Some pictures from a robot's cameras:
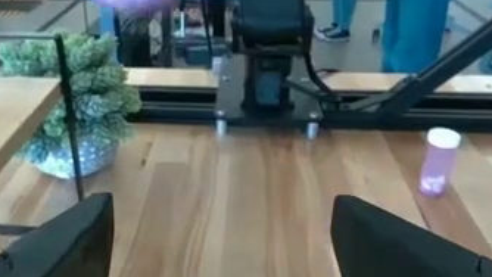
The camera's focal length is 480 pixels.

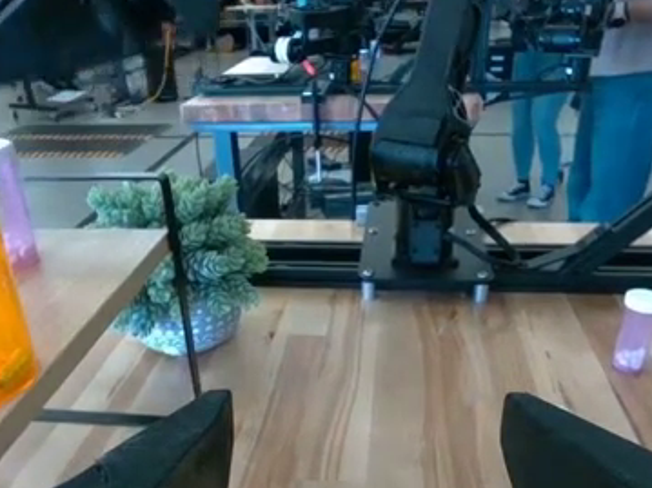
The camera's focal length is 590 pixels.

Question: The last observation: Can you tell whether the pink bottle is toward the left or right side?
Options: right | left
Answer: right

